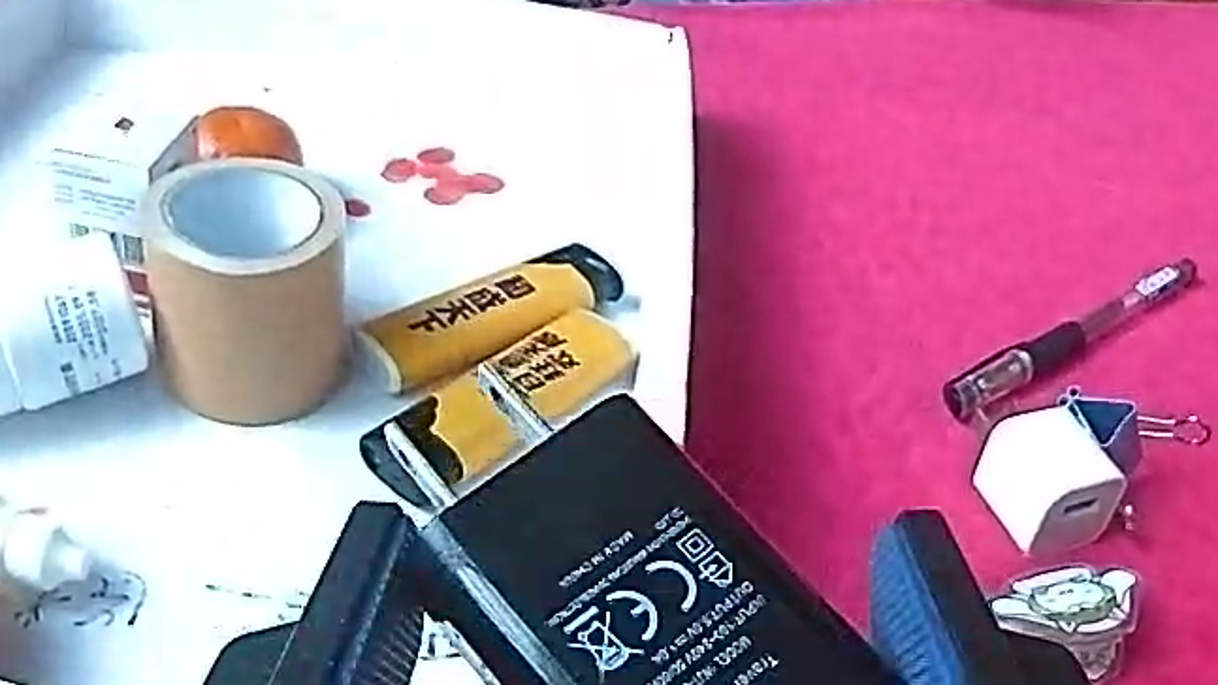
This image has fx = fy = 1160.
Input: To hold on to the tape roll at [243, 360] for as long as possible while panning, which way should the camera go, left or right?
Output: left
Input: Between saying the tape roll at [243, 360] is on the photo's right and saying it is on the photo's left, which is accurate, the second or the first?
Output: the second
